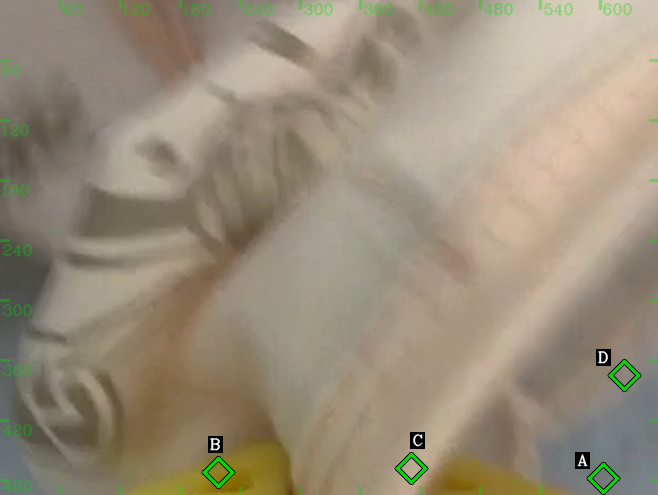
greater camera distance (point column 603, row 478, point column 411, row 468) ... point column 603, row 478
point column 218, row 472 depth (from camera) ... 8.3 cm
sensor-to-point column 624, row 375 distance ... 33.4 cm
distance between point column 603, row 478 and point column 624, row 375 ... 4.1 cm
